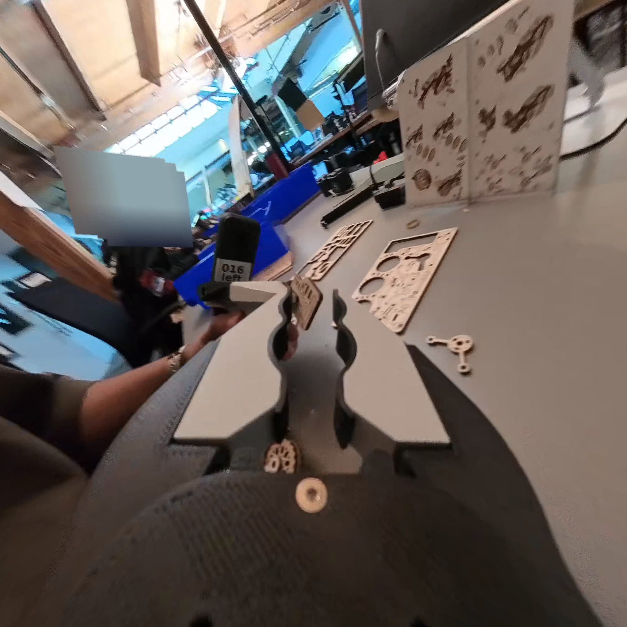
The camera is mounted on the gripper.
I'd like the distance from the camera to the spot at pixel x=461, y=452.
2.4 inches
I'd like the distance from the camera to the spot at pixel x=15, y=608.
6.3 inches
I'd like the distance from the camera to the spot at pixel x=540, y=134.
9.9 inches
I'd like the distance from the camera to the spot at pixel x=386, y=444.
2.5 inches
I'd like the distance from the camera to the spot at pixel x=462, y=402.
2.9 inches
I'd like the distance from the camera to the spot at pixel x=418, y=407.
2.8 inches
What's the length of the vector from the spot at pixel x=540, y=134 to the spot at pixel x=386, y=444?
13.4 inches
